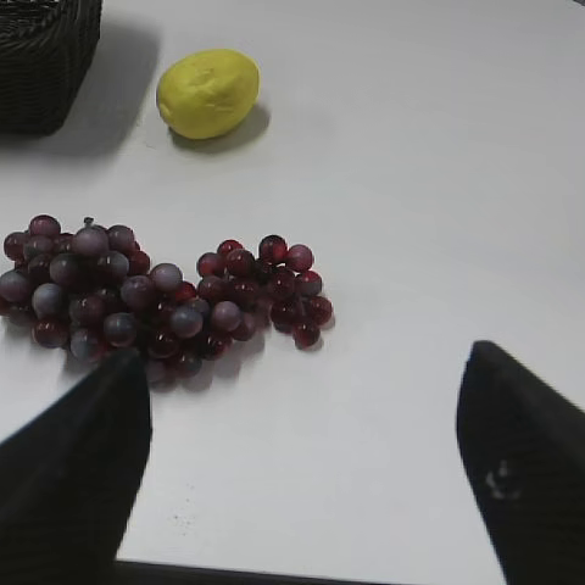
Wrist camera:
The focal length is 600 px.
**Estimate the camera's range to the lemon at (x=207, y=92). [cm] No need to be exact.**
Somewhere near 44 cm.

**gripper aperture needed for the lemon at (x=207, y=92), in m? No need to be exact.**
Approximately 0.08 m.

